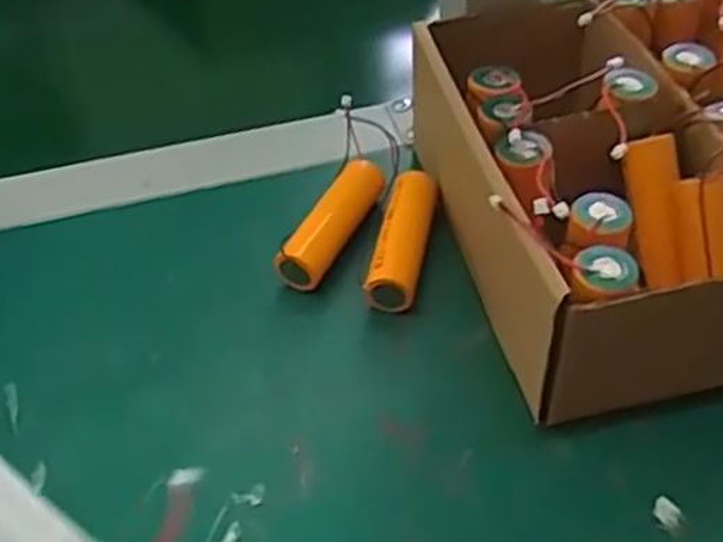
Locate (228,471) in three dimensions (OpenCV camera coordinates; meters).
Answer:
(-0.051, 0.077, 0.345)

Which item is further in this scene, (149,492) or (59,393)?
(59,393)

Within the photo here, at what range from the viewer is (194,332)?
399 mm

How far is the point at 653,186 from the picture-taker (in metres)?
0.360

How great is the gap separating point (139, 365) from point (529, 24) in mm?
241

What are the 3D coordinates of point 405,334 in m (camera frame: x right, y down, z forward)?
(0.019, 0.028, 0.391)

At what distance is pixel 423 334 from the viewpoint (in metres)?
0.390

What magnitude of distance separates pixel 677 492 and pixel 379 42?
0.737m

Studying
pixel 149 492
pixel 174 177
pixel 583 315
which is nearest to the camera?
pixel 583 315

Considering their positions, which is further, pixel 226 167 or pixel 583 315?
pixel 226 167

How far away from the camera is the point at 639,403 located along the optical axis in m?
0.354

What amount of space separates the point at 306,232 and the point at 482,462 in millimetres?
132

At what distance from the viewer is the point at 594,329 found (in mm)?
312

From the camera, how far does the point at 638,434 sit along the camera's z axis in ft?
1.143

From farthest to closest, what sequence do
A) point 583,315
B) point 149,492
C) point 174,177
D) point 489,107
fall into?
point 174,177, point 489,107, point 149,492, point 583,315

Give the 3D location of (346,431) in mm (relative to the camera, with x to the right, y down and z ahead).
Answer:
(-6, 64, 358)

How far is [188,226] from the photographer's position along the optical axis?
1.441 feet

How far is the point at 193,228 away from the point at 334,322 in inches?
3.61

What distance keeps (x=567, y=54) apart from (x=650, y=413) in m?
0.182

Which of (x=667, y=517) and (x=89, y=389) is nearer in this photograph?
(x=667, y=517)

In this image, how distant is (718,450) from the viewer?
340 millimetres

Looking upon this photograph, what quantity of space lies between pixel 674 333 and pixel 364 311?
0.436 feet

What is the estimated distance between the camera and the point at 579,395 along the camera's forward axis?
1.121 ft
